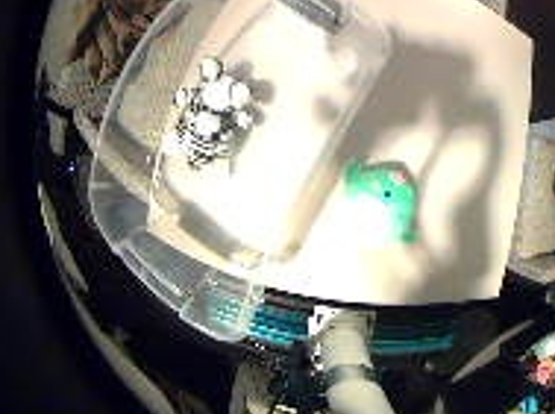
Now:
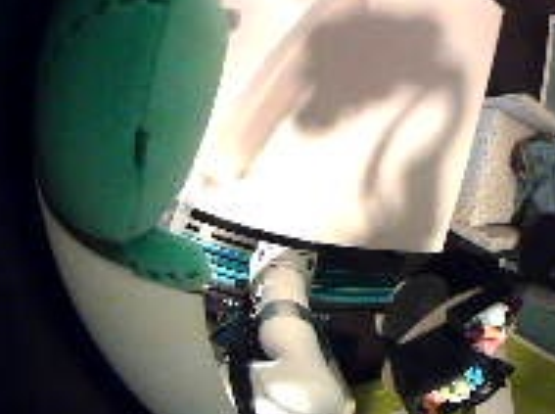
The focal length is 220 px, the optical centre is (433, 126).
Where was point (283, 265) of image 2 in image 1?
[342, 327]
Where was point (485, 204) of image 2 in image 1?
[533, 235]
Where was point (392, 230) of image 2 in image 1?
[447, 279]
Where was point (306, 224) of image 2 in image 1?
[367, 287]
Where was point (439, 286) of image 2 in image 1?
[489, 322]
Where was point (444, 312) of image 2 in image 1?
[497, 347]
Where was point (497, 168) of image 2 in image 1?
[541, 197]
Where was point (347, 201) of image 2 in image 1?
[402, 256]
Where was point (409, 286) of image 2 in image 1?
[460, 325]
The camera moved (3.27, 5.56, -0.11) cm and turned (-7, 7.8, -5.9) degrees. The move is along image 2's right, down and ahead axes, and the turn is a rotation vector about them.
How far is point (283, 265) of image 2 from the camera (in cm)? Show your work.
Same point in image 1: (342, 327)
Lens distortion: too large to triangulate
Depth by eye ≈ 35.1 cm
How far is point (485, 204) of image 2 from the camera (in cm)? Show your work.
Same point in image 1: (533, 235)
Lens distortion: too large to triangulate
Depth by eye ≈ 111.2 cm
